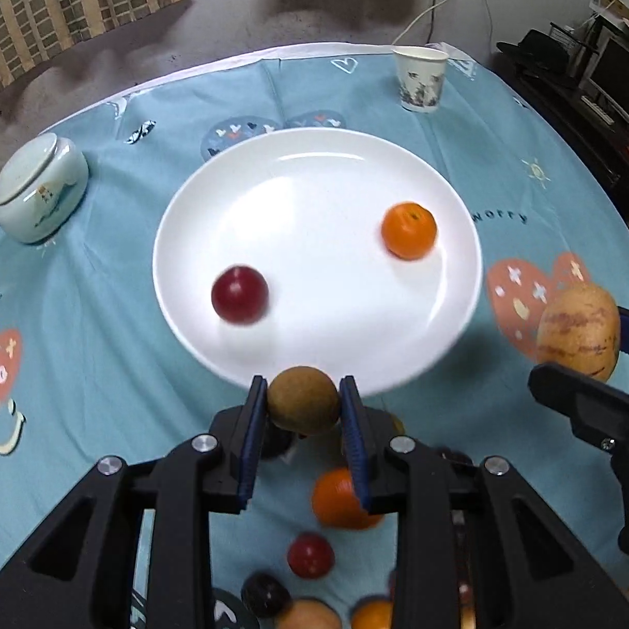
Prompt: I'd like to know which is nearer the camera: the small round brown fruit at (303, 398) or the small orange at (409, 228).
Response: The small round brown fruit.

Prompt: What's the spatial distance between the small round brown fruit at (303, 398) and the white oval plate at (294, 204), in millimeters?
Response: 203 millimeters.

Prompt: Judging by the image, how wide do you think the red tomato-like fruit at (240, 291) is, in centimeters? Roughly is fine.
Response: 4 centimeters.

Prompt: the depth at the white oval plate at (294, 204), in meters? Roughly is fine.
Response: 0.27 meters.

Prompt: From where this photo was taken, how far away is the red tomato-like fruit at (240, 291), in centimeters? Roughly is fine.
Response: 20 centimeters.

